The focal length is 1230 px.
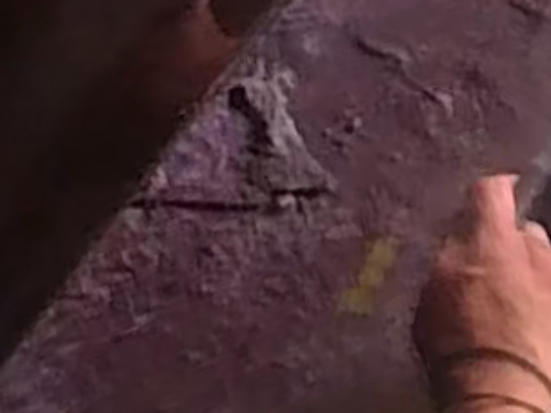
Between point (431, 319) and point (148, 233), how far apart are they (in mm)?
315

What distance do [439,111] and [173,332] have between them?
259mm

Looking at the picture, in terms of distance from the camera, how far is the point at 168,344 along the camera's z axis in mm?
900

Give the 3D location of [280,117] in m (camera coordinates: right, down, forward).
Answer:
(0.004, -0.069, 0.949)

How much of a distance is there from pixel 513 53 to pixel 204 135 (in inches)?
9.63

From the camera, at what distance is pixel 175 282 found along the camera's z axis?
0.91 m

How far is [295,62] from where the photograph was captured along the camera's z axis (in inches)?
37.84

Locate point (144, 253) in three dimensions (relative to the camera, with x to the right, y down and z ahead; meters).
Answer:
(-0.097, 0.035, 0.920)

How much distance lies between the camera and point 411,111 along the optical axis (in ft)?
3.06

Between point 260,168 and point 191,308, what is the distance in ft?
0.39

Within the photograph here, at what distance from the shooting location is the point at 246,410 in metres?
0.89

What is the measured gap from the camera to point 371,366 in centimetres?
90.1

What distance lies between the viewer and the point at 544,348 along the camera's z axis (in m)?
0.60

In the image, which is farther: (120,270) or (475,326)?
(120,270)

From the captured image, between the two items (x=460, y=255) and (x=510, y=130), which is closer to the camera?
(x=460, y=255)

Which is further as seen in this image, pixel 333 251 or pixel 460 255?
pixel 333 251

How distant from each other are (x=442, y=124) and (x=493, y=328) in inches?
13.22

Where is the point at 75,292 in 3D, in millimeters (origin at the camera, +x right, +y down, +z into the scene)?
(-147, 63, 912)

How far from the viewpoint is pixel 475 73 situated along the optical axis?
3.052ft

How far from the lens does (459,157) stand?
91.4cm

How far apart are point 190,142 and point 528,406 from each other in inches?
17.01
